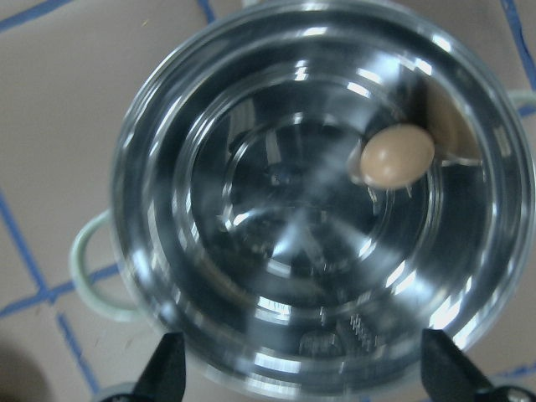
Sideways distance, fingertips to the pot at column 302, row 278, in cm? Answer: Right 1.2 cm
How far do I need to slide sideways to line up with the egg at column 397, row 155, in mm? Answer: Right 75 mm
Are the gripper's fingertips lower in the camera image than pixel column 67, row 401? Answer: No
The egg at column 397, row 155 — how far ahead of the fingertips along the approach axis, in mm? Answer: Around 121 mm
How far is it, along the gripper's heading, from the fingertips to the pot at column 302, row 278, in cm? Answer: Around 14.7 cm
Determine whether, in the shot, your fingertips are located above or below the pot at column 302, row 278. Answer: Below
